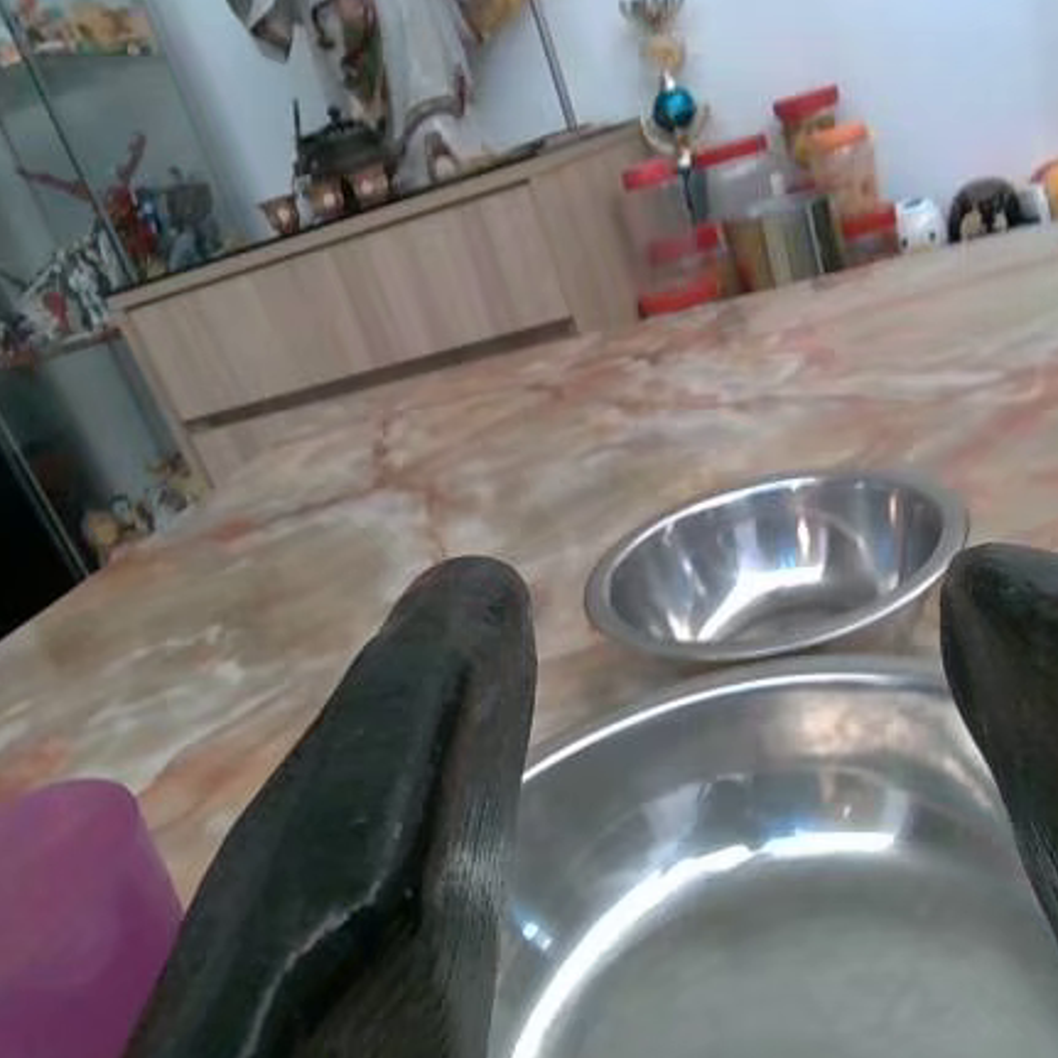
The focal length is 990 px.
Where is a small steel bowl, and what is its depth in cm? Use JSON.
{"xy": [779, 558], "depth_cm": 36.1}
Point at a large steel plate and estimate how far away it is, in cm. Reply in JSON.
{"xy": [835, 894], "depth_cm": 23.7}
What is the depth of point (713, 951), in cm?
23.2
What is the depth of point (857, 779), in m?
0.245
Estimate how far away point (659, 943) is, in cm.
23.8
